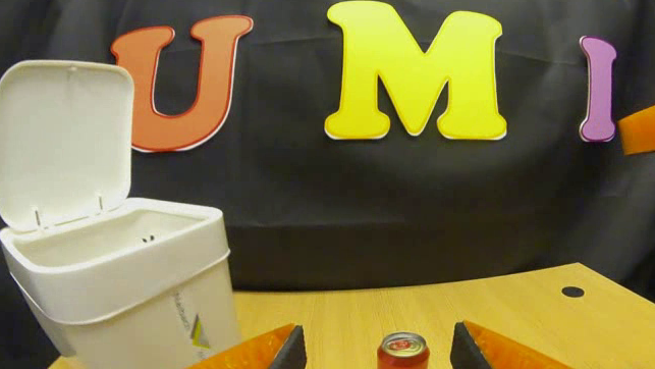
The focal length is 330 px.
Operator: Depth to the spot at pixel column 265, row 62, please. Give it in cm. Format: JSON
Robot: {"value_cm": 56.1}
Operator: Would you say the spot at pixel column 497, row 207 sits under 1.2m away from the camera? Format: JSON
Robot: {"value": true}
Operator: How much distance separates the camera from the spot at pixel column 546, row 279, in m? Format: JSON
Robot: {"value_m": 0.592}
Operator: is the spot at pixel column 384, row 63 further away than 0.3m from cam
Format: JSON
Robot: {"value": true}
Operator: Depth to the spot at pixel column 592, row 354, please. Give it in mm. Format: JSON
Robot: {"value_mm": 311}
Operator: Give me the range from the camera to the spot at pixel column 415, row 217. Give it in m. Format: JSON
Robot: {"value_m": 0.594}
